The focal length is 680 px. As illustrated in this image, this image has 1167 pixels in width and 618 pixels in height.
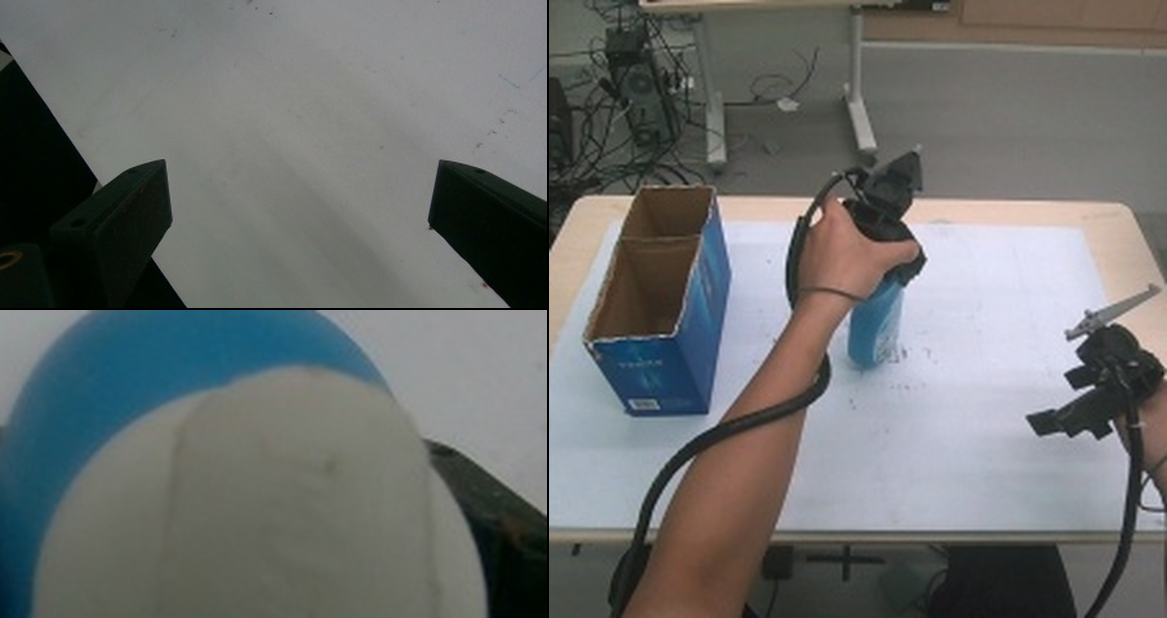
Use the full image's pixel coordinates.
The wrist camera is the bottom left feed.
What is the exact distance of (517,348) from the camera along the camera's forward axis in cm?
28.6

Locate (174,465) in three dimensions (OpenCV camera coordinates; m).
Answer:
(-0.009, 0.000, 0.059)

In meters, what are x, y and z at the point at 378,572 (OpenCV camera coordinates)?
(0.009, 0.009, 0.063)

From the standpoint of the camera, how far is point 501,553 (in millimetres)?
85

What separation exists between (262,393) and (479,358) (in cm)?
23.7

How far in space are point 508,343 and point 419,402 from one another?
0.137ft

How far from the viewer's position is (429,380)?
0.28 metres

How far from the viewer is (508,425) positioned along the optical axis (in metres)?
0.28

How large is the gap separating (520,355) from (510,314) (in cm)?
1.6

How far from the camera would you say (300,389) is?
0.06 m

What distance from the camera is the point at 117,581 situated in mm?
60

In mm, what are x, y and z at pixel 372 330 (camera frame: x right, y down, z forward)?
(36, -52, 275)

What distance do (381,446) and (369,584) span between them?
1.2 cm

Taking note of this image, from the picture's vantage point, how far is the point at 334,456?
0.06 m

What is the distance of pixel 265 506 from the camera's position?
6.0 centimetres

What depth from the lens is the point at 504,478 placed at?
0.926 feet
